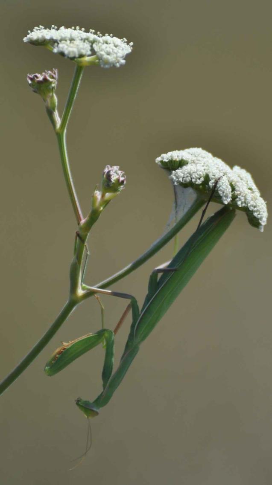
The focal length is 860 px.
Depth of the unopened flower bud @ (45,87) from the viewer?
around 22.3 centimeters
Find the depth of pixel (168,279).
around 25.2 centimeters
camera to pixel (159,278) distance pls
around 26.2 centimeters
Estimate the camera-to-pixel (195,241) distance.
around 25.2 centimeters
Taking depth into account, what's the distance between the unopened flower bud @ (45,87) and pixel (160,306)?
around 7.4 centimeters
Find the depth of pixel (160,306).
around 25.5 centimeters
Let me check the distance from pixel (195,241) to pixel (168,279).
around 1.4 centimeters
